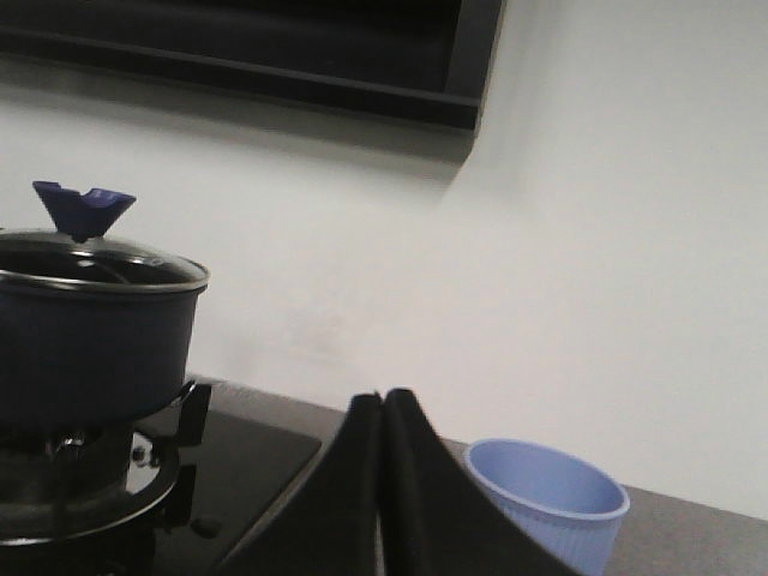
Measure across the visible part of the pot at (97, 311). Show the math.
True size ≈ 15.6 cm
Edges: (104, 190), (104, 425)
Size in pixels = 425 - 190 = 235 px
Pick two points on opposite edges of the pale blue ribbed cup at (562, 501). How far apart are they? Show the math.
True size ≈ 8.2 cm
Edges: (479, 441), (614, 539)
Size in pixels = √((614 - 479)² + (539 - 441)²) = 167 px
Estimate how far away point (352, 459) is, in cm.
8.1
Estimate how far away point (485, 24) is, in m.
0.52
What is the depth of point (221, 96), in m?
0.65
